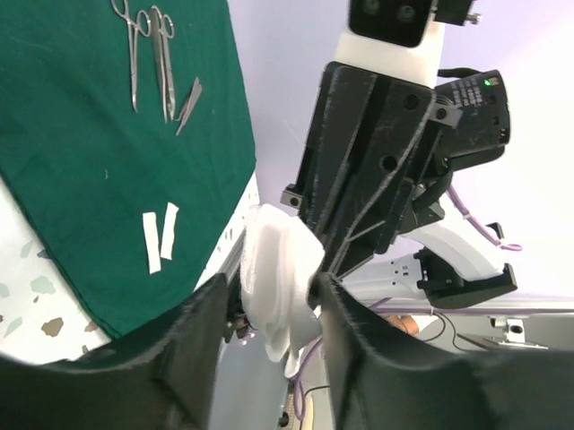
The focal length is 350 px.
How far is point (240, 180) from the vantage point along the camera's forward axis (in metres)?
0.708

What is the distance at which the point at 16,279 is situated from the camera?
9.67 inches

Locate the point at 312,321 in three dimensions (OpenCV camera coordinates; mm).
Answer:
(8, 39, 133)

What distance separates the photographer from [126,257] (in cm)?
35.7

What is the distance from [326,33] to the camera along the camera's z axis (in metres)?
0.717

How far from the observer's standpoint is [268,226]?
0.132 m

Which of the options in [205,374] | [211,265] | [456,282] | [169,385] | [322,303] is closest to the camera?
[169,385]

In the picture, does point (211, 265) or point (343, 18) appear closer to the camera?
point (211, 265)

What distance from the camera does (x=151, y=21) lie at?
0.413 m

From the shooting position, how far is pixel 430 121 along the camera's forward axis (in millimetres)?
197

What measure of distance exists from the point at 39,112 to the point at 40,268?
0.119 metres

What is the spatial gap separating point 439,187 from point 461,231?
0.102m

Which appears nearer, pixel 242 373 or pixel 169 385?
pixel 169 385

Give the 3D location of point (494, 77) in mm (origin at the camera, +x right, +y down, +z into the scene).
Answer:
(139, -97, 239)

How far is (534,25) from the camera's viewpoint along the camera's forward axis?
0.616m

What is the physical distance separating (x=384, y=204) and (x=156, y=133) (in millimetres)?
320

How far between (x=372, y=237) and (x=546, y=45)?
66.5 cm

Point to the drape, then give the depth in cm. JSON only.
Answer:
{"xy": [90, 161], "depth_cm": 31.2}
